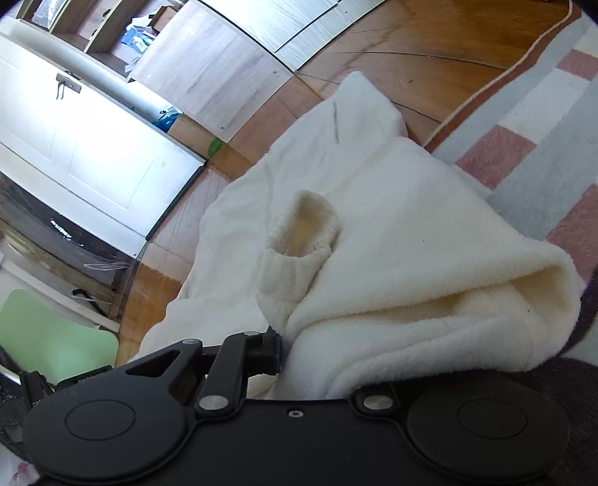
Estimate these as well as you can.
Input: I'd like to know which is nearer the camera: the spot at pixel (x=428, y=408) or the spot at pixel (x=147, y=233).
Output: the spot at pixel (x=428, y=408)
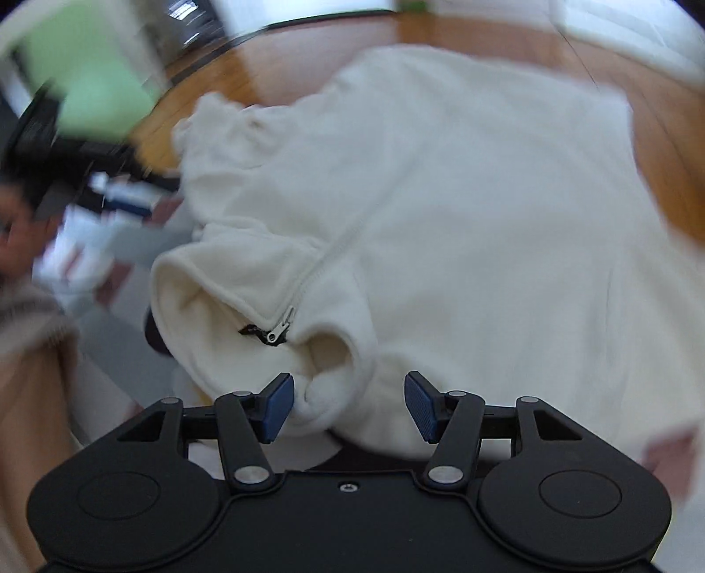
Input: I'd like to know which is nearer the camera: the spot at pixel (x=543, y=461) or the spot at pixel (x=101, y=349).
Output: the spot at pixel (x=543, y=461)
